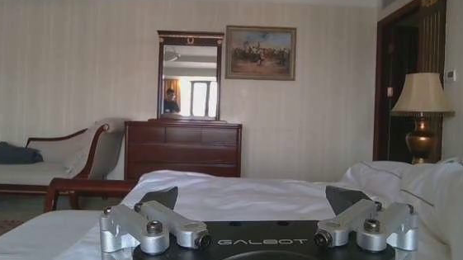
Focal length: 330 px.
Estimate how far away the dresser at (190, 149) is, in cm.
326.0
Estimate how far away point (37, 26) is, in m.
3.65
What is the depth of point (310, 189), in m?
1.57
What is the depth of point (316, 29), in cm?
376.8
